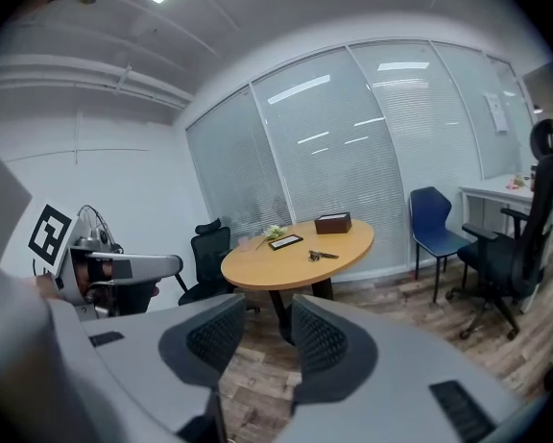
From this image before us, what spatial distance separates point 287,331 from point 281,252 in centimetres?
75.1

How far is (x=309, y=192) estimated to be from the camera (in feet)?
4.480

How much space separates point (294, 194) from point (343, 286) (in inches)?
42.93

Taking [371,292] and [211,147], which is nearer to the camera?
[371,292]

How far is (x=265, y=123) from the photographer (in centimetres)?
130.2

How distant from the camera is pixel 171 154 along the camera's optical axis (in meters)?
1.603

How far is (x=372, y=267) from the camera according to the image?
1340 mm

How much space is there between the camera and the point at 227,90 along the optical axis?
1.316 metres

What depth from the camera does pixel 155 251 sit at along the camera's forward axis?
128.5 centimetres

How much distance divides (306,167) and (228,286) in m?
1.266

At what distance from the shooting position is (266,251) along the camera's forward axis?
89.1 centimetres

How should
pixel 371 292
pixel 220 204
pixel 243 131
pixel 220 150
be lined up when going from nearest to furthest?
pixel 371 292 → pixel 243 131 → pixel 220 150 → pixel 220 204

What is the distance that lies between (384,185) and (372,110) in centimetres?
68.0

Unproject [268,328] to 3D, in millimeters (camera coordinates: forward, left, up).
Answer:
(1117, 63, -949)

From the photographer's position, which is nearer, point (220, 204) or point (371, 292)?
point (371, 292)

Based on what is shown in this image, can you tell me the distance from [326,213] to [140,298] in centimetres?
141.3

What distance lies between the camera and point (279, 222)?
1.556 m

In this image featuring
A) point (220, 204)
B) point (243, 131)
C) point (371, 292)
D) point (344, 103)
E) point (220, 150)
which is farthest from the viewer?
point (220, 204)

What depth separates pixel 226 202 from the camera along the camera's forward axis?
1.712 metres

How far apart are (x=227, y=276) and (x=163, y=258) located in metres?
0.599

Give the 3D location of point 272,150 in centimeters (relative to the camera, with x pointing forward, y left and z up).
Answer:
(134.9, 3.8, 70.2)

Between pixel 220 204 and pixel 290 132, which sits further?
pixel 220 204

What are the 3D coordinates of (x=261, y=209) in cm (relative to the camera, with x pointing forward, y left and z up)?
(158.2, 16.3, 13.8)
